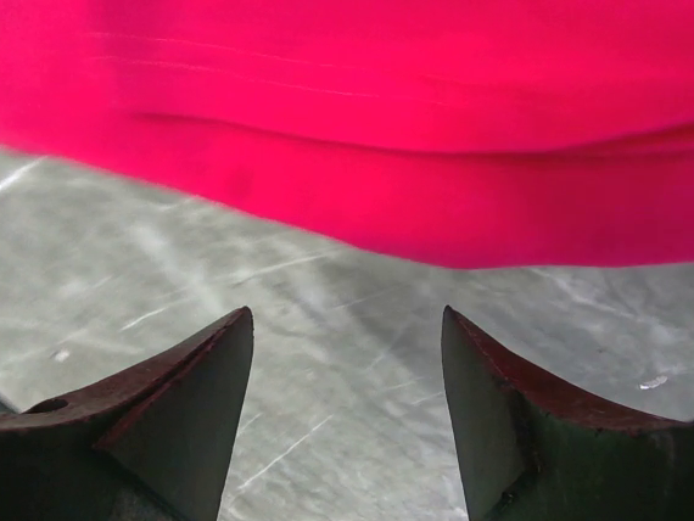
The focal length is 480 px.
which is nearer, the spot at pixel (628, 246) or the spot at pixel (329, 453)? the spot at pixel (628, 246)
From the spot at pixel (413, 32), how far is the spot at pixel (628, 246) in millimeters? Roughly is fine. 86 mm
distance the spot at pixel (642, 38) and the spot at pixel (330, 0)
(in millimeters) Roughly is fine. 78 mm
